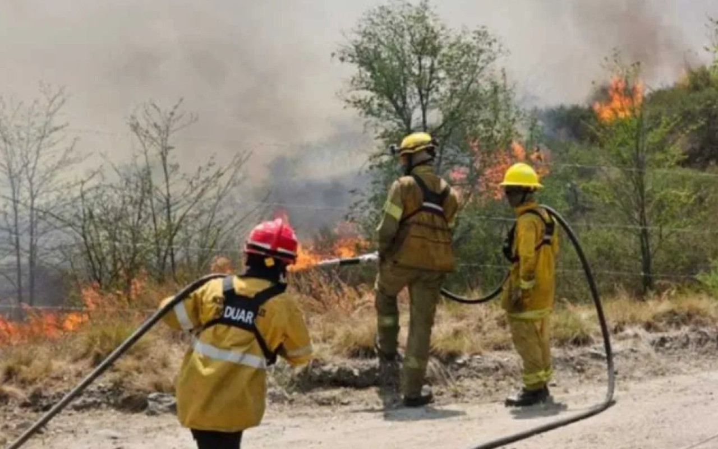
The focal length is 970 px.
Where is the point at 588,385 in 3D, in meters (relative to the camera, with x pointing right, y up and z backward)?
(1.86, -1.30, -7.89)

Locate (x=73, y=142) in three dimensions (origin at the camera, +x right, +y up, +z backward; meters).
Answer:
(-5.55, 1.61, -18.97)

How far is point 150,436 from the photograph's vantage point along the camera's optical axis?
20.9 ft

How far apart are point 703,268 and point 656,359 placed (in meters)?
13.6

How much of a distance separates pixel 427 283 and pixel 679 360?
2832 millimetres

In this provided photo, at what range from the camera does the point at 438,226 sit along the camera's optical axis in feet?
23.7

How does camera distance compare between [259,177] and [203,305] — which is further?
[259,177]

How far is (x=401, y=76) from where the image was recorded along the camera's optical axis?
96.6ft

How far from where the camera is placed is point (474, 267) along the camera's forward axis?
21.6m

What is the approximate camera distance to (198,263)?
14477 millimetres

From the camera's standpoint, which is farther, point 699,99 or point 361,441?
point 699,99

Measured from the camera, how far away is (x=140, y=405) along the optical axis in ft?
23.2

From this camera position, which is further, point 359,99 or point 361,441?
point 359,99

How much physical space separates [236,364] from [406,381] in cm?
305

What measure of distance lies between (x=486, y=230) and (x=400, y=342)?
655 inches

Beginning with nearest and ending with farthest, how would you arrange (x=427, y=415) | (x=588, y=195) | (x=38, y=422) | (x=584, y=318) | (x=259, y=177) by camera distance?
(x=38, y=422) < (x=427, y=415) < (x=584, y=318) < (x=588, y=195) < (x=259, y=177)

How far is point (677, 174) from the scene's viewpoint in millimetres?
22953

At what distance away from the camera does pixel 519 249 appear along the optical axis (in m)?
7.00

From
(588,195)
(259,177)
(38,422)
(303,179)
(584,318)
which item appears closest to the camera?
(38,422)

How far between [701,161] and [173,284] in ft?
126

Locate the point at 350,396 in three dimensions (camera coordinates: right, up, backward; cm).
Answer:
(-7, -132, -749)

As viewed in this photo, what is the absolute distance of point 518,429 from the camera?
6.10m

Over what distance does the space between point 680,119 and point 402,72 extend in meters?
8.21
